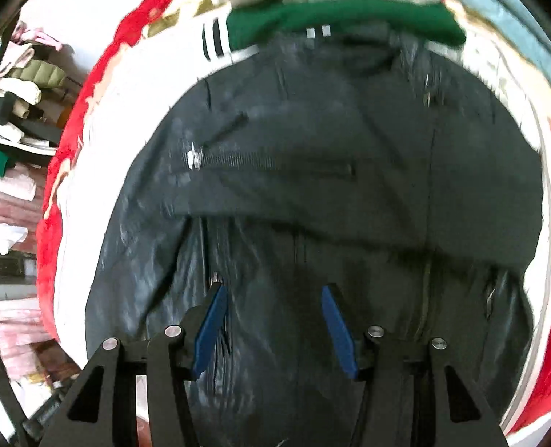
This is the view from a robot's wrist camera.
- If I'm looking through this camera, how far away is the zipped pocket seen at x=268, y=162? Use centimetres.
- 17.5 centimetres.
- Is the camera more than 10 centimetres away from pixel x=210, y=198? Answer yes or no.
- Yes.
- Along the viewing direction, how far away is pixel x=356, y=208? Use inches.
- 6.0 inches.
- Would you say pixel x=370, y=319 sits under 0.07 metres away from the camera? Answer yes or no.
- No.
